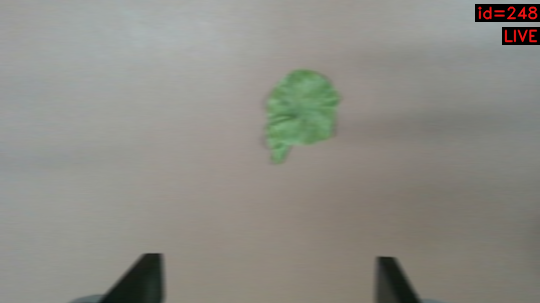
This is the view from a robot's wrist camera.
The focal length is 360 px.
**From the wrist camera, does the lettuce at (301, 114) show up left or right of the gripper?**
right

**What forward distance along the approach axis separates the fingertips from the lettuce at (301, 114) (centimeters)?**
38.5

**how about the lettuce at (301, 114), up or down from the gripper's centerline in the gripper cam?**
up

